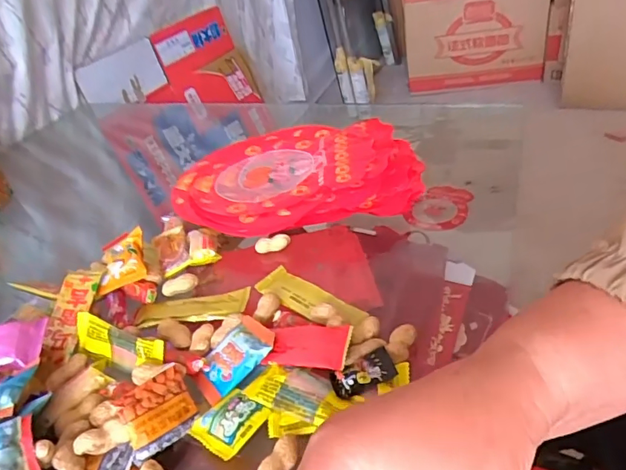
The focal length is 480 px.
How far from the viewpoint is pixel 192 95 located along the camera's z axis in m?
1.129

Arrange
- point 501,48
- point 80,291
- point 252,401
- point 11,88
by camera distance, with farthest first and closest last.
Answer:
1. point 501,48
2. point 11,88
3. point 80,291
4. point 252,401

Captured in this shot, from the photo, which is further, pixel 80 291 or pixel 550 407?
pixel 80 291

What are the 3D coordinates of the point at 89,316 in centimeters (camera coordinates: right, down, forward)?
(-17.7, 6.5, 38.6)

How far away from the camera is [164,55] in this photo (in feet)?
3.542

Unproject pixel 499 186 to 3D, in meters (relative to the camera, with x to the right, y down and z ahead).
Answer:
(0.492, -0.128, 1.268)

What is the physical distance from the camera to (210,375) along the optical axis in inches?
13.85

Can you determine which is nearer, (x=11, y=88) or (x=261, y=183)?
(x=261, y=183)

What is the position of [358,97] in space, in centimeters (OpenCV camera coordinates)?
(15.3, -46.3, 162.8)

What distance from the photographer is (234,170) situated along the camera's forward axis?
54.7 cm

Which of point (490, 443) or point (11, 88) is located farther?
point (11, 88)

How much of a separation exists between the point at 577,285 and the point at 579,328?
37mm

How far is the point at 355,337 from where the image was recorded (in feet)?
1.179

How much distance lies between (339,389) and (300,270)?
50.7 cm

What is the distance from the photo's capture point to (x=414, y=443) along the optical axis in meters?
0.184

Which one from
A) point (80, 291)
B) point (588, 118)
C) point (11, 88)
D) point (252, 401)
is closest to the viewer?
point (252, 401)

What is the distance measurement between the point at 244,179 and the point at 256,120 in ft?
2.619

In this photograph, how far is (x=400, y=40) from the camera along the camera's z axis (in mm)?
2117

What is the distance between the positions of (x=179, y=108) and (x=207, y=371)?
0.863 metres

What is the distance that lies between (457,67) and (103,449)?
5.555ft

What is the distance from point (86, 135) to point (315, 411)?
2.674 feet

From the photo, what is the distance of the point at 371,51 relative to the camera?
1.989 meters

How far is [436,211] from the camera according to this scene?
1229 mm
